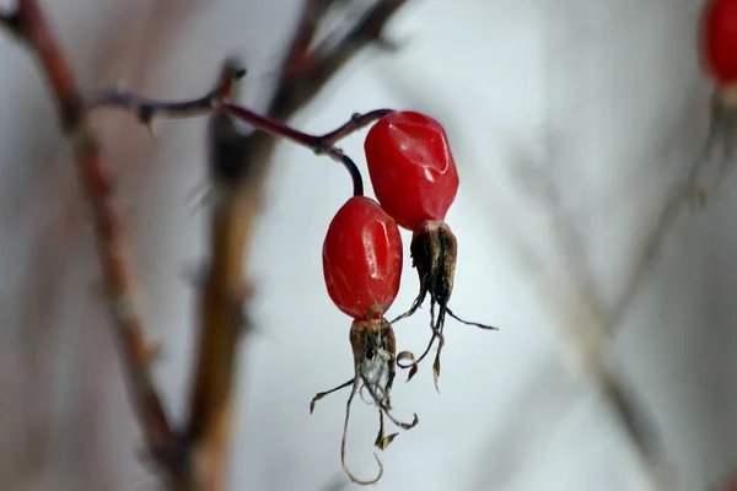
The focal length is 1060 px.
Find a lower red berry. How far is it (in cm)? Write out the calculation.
Location: (366, 302)
Edges: (359, 197), (376, 481)
Size in pixels = √((376 − 359)² + (481 − 197)²) = 285 px
True size ≈ 3.8 cm
Depth = focal length × true size ÷ size in pixels = 1060 × 3.8 ÷ 285 = 14.1 cm
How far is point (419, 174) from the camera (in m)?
0.137
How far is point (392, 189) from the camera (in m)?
0.140
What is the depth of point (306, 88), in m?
0.177
